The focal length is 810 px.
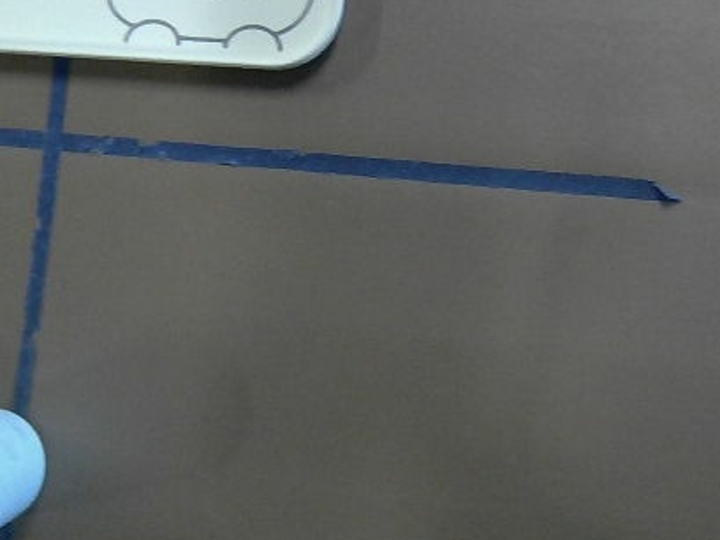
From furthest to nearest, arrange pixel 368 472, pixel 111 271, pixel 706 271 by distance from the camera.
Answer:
pixel 111 271 > pixel 368 472 > pixel 706 271

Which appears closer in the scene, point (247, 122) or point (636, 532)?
point (636, 532)

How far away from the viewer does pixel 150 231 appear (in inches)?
16.88

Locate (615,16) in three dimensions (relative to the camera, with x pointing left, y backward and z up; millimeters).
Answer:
(-124, -388, 124)

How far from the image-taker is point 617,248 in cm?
38.3

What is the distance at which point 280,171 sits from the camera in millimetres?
417

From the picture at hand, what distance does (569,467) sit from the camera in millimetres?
383

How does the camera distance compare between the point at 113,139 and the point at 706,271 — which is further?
the point at 113,139

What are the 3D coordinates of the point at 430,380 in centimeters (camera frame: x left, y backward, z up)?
(-3.5, -39.7, -5.4)

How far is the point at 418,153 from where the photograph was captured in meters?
0.40

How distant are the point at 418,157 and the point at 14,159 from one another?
217 millimetres

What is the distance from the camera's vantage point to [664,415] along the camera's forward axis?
37.5cm

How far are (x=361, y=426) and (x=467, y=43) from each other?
19.7 centimetres

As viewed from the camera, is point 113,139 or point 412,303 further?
point 113,139

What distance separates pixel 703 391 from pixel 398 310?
0.488 feet

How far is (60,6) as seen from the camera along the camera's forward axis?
0.44 metres

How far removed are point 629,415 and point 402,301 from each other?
0.397 ft

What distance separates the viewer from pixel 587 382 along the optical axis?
0.38m

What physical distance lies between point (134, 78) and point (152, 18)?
33 mm

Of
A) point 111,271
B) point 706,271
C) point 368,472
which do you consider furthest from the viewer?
point 111,271

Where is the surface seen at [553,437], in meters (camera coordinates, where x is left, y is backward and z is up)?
(-0.092, -0.385, -0.080)

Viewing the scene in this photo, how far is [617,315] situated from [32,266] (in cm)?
30.1

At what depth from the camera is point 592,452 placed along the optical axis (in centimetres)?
38.1
